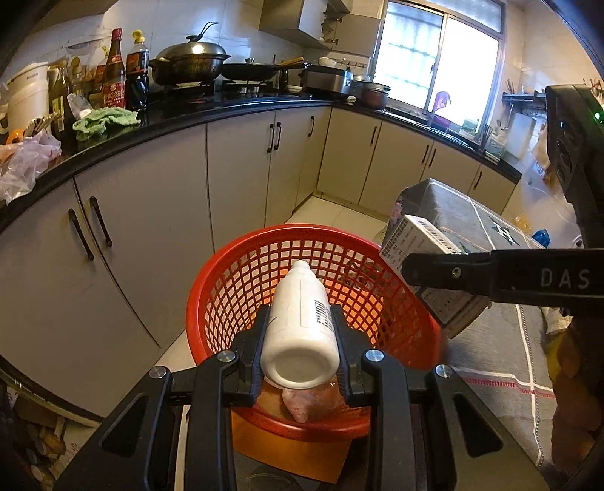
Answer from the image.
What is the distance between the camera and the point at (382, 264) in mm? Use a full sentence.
Relative to the camera, the point at (382, 264) sits at a depth of 232 millimeters.
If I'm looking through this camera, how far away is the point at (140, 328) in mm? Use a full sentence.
From the lens, the point at (140, 328) is about 564 millimeters away.
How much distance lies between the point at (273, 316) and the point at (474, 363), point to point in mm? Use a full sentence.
As the crow flies, the point at (273, 316) to the point at (474, 363) is 187 millimeters.
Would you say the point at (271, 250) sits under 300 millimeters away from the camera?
Yes.
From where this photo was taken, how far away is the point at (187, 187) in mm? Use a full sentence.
Along the camera's viewing axis, the point at (187, 187) is 581 millimeters out.
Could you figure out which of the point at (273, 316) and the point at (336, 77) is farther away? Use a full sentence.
Between the point at (273, 316) and the point at (336, 77), the one lying at greater depth is the point at (336, 77).
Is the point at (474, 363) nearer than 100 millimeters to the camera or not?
No.
